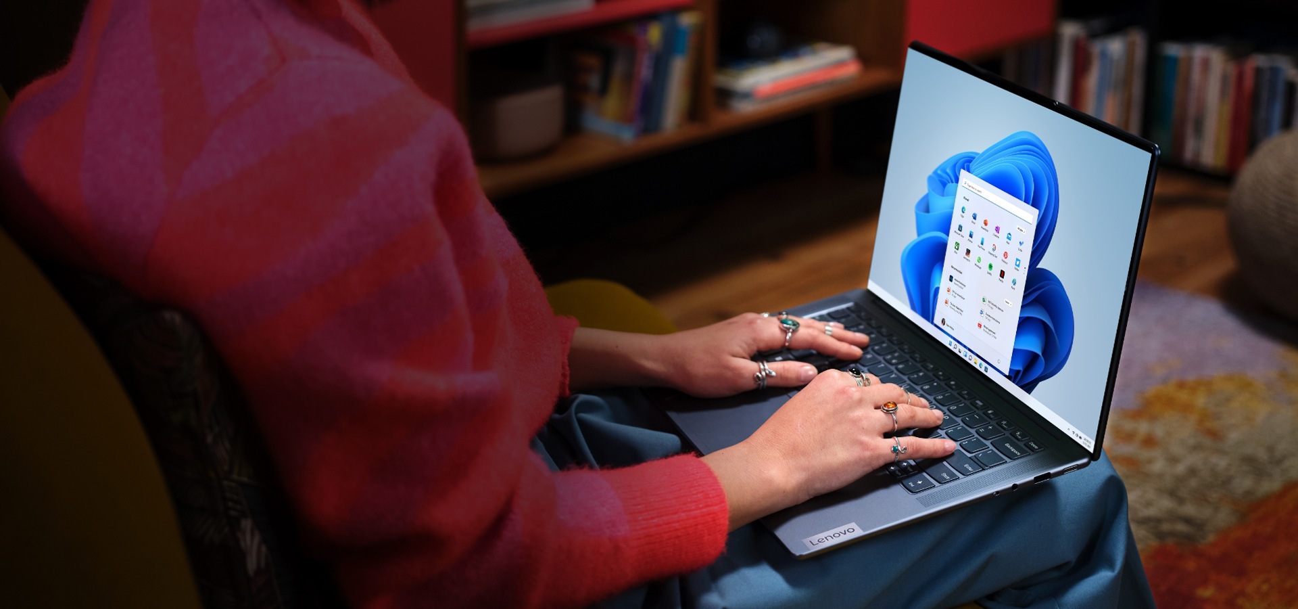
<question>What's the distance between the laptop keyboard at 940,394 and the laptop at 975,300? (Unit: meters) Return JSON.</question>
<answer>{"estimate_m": 0.081}</answer>
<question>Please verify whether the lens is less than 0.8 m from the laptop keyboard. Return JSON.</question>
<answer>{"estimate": false}</answer>
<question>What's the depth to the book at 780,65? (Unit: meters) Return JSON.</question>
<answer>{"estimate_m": 2.563}</answer>
